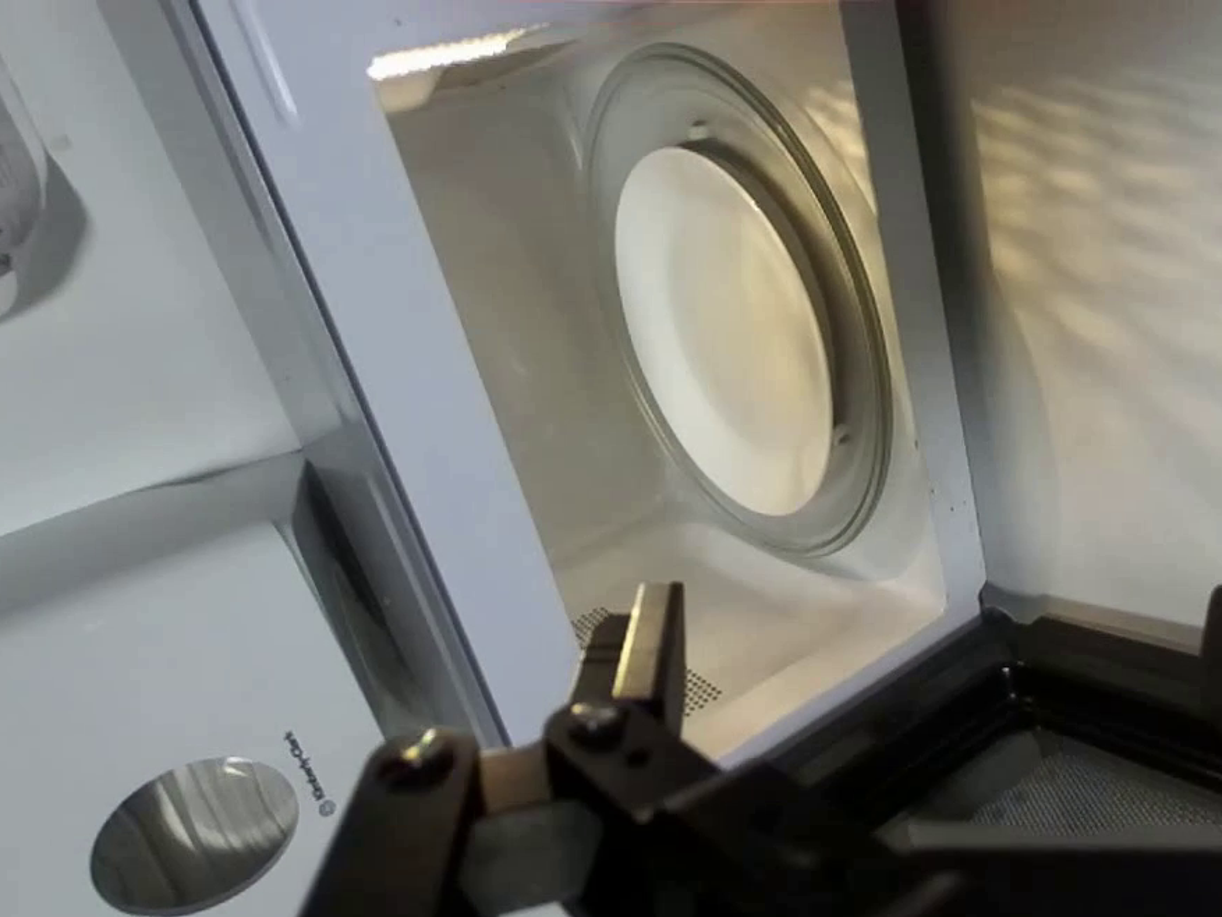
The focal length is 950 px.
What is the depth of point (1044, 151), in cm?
35.6
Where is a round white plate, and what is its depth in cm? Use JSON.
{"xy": [718, 301], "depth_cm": 49.5}
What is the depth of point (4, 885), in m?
0.403
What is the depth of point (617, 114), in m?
0.499
